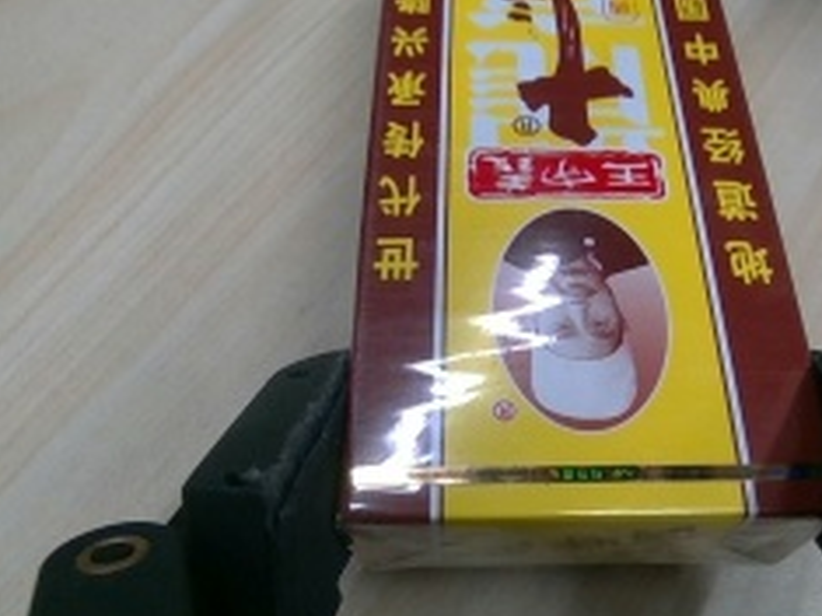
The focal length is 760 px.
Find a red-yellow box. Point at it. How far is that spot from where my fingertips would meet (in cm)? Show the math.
Where the fingertips would meet: pixel (578, 407), depth ≈ 11.4 cm
Red-yellow box: pixel (589, 418), depth ≈ 7.9 cm
Ahead = object depth − fingertip depth = 7.9 − 11.4 = -3.5 cm
Right of the fingertips ≈ -0.2 cm
Down from the fingertips ≈ -0.1 cm
Straight-line distance = √(ahead² + right² + down²) = √((-3.5)² + (-0.2)² + (-0.1)²) = 3.5 cm
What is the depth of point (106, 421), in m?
0.124
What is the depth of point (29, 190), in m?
0.140
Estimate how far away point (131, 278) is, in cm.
13.4
